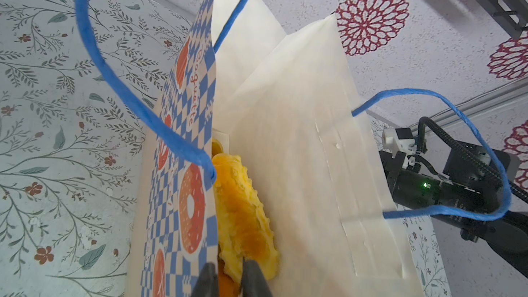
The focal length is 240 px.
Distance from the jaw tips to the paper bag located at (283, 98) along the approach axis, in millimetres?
206 millimetres
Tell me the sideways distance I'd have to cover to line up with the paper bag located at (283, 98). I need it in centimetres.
6.1 centimetres to the right
